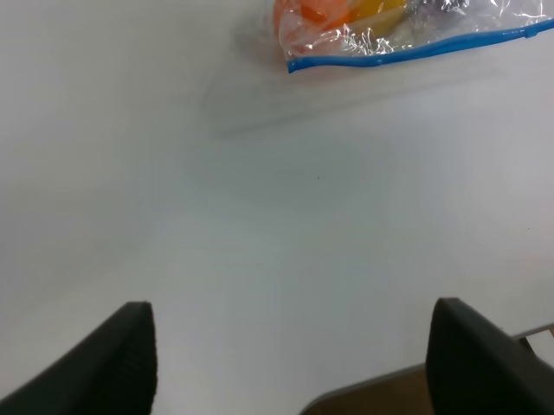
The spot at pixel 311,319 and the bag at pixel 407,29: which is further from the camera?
The bag at pixel 407,29.
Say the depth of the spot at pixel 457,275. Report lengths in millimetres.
417 millimetres.
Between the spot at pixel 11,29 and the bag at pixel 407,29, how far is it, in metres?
0.446 metres.
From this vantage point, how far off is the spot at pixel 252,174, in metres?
0.473 metres.
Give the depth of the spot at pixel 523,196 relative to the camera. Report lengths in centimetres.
47.0 centimetres.
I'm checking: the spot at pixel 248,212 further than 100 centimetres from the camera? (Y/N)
N.
